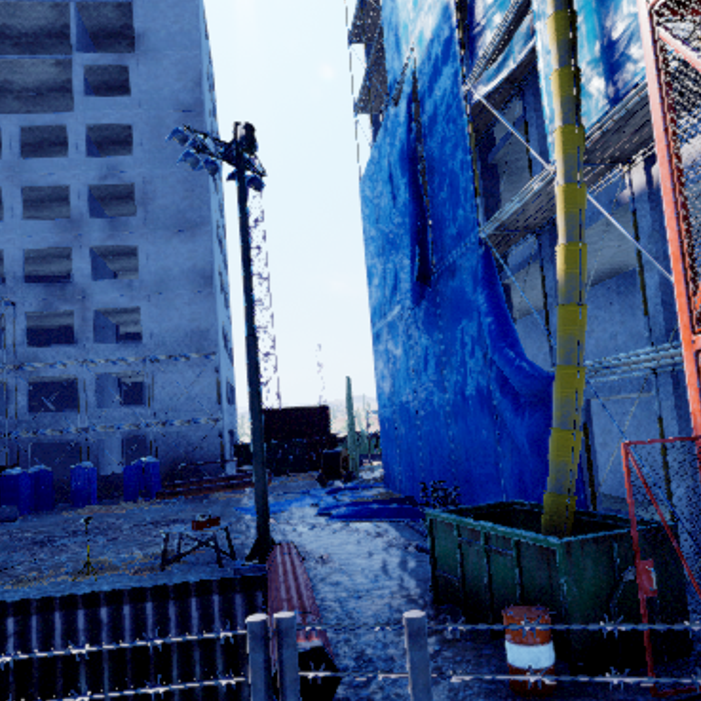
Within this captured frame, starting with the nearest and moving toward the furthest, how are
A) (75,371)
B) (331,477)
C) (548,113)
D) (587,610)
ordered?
1. (587,610)
2. (548,113)
3. (331,477)
4. (75,371)

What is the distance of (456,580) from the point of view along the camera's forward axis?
986cm

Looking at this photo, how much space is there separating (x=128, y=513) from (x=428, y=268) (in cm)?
1861

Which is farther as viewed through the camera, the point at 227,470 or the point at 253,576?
the point at 227,470

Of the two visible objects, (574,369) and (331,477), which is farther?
(331,477)

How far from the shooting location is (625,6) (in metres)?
9.52

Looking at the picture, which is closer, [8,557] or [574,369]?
[574,369]

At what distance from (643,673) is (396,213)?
18.6 metres

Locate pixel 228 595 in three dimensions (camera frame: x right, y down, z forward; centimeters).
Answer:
(-285, 576, 1393)

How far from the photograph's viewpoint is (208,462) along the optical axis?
34584 mm

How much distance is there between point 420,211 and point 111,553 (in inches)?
571

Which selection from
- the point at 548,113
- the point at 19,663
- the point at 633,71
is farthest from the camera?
the point at 19,663

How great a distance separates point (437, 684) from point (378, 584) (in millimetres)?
5150

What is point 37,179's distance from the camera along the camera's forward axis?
37968 mm

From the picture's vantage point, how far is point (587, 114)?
1069 centimetres

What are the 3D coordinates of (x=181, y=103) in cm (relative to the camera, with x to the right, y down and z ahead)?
(-1108, -1600, 3993)

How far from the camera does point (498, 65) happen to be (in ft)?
50.4

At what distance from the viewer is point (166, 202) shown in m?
38.9

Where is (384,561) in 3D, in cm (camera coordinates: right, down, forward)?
(81, 511, 1450)

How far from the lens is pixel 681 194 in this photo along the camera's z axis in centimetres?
696

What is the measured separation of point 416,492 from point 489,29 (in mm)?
16085

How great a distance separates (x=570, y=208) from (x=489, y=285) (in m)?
5.09

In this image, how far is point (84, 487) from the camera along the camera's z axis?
3318cm
